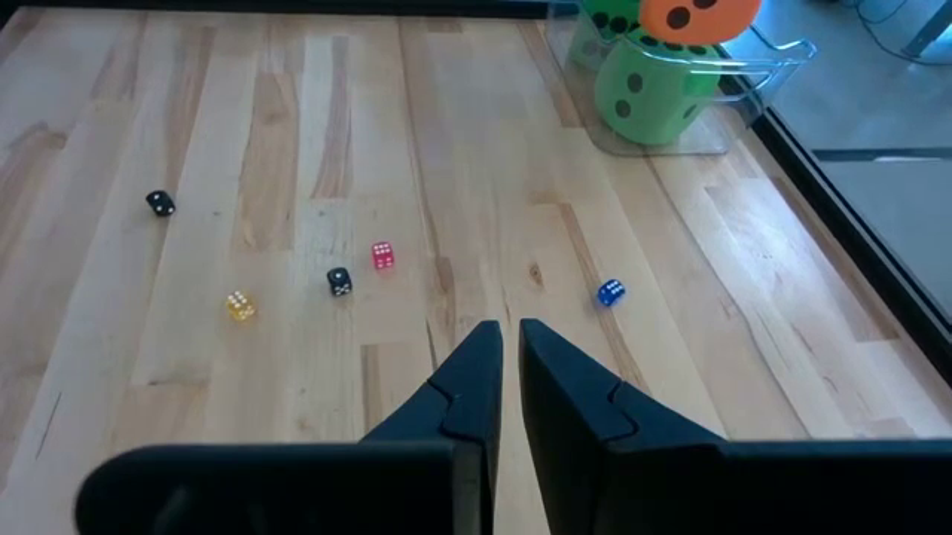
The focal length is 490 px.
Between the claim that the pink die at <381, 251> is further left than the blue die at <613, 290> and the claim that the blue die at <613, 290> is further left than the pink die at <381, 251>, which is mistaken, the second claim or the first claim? the second claim
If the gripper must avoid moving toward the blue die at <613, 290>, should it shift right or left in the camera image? left
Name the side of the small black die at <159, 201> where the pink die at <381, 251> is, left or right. right
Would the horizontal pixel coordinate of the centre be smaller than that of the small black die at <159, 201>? no
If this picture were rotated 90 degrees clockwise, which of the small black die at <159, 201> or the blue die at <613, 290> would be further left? the blue die
